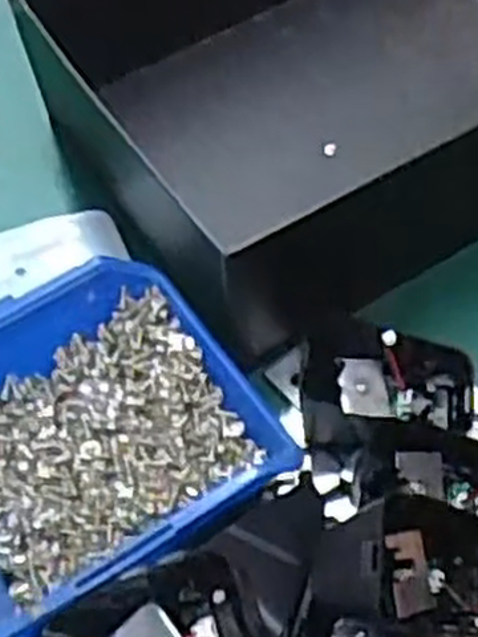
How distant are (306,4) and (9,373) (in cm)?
26.7

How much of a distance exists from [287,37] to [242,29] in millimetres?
23

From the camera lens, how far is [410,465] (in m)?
0.359

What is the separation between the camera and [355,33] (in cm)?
52.7

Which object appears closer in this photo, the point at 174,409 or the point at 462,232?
the point at 174,409

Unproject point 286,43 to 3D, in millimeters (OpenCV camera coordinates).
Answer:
(25, -140, 522)

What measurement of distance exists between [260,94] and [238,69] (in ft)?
0.065

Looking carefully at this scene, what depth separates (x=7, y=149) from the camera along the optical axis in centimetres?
49.2

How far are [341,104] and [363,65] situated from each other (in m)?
0.030

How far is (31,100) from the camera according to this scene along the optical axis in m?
0.502

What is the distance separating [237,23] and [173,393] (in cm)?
23.5

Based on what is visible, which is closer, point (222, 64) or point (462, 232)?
point (462, 232)

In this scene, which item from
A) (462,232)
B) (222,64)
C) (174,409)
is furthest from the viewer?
(222,64)

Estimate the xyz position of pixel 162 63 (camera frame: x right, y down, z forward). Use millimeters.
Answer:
(-37, -126, 513)

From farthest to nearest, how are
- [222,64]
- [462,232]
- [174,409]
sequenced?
1. [222,64]
2. [462,232]
3. [174,409]

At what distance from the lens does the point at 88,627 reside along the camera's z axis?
0.312 m

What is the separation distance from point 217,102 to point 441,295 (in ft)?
0.489

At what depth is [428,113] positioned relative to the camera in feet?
1.631

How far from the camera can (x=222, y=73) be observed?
0.508m

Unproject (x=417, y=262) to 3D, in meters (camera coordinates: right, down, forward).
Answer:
(0.085, -0.027, 0.468)

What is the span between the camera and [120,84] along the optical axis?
1.651ft

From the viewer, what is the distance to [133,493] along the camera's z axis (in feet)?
1.163
